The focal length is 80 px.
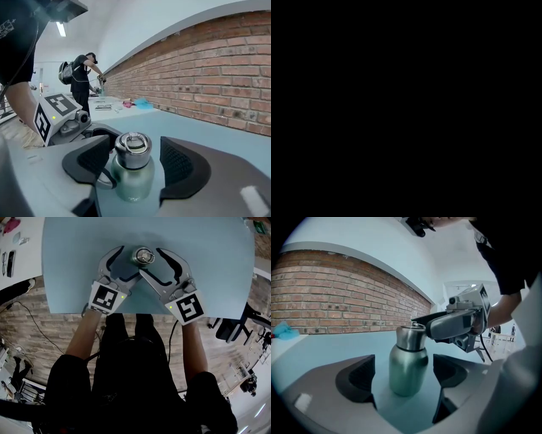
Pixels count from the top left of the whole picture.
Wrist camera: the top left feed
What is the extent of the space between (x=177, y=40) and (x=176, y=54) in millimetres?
113

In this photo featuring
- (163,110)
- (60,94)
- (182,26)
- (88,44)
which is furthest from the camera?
(88,44)

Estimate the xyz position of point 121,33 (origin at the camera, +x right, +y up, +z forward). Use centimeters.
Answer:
(-22.3, 116.3, 101.1)

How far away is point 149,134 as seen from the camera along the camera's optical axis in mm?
385

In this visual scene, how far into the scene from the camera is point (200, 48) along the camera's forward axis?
1.265 feet

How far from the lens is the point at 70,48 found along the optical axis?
2.48 metres

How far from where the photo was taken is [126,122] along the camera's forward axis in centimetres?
52.4

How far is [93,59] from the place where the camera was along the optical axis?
1294 mm

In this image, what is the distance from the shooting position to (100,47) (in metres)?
2.46

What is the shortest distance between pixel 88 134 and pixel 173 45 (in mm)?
790

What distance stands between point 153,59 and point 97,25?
279.7cm

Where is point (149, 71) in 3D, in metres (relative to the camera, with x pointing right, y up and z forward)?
(0.154, 0.383, 0.828)

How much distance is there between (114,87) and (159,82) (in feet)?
4.16

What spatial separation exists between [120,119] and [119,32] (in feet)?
4.64

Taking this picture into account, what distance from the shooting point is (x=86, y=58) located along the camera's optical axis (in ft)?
3.25

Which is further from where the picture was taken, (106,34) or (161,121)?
(106,34)

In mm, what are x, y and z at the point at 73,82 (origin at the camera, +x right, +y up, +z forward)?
(-928, 363, 1045)

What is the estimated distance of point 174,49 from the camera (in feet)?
1.77

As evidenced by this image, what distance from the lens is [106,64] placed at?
5.874 ft

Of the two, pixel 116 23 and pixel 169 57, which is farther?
pixel 116 23

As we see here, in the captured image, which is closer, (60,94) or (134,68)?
(60,94)

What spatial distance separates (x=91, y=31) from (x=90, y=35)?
0.33 meters

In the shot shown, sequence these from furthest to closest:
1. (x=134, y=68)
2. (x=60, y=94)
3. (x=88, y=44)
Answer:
(x=88, y=44), (x=134, y=68), (x=60, y=94)
